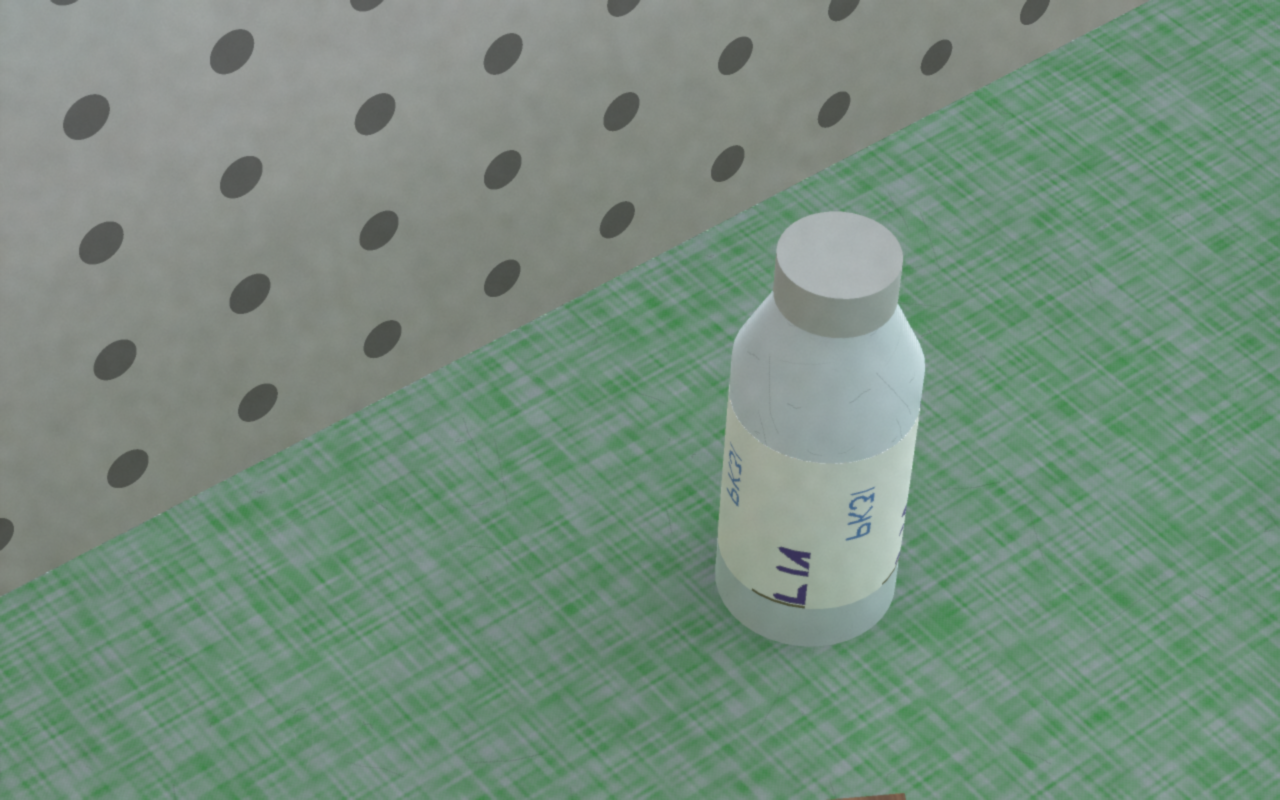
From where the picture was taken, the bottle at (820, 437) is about 0.779 m away.
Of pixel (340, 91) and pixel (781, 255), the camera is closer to pixel (781, 255).
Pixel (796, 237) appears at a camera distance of 0.771 m.
